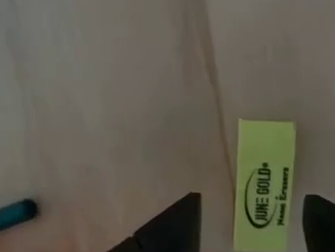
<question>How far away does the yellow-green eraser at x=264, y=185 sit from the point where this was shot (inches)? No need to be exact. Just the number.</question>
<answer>5</answer>
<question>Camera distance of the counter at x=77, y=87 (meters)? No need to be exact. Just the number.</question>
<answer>0.13</answer>
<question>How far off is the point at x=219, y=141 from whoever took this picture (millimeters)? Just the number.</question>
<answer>125</answer>
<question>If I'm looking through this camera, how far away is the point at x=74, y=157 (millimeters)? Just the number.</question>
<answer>136</answer>
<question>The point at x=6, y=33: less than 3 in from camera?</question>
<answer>no</answer>
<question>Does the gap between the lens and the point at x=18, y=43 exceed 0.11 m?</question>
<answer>yes</answer>
